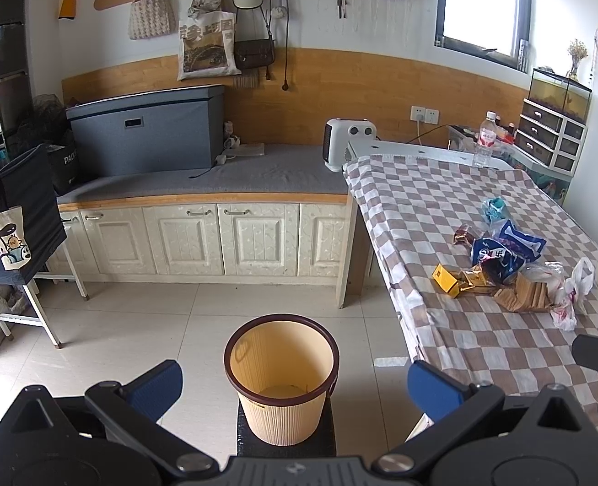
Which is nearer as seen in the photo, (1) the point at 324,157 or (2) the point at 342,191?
(2) the point at 342,191

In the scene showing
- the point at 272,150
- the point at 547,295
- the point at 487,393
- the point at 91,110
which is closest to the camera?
the point at 487,393

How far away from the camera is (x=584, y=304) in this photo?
19.69 inches

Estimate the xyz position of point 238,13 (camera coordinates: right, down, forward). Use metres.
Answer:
(-0.294, -1.162, 1.417)

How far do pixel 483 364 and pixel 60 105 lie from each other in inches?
76.70

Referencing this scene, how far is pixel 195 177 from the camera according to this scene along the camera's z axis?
56.22 inches

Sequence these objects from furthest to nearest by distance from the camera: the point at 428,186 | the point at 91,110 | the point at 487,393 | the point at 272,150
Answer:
the point at 272,150 → the point at 91,110 → the point at 428,186 → the point at 487,393

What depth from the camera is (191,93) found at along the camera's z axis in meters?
1.318

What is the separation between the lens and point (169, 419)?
3.321 ft

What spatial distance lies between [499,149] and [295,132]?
42.38 inches

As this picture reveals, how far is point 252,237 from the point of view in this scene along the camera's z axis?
1.486 meters

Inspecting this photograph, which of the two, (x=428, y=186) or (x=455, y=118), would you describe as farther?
(x=455, y=118)

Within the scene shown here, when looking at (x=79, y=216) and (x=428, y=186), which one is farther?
(x=79, y=216)

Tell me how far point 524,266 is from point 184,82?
1725 mm

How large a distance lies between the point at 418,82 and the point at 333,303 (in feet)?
4.147

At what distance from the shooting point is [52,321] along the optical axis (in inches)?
52.83

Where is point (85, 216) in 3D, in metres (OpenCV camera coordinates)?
(-0.990, -0.150, 1.373)

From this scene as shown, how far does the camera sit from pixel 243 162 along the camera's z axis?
1557 mm

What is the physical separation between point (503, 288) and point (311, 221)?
1.008 m

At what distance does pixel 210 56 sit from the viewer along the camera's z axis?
1452 millimetres

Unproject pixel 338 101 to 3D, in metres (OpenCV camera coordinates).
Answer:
(0.207, -0.756, 1.700)

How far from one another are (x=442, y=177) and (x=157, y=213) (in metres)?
1.130

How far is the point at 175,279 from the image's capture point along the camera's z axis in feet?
5.271
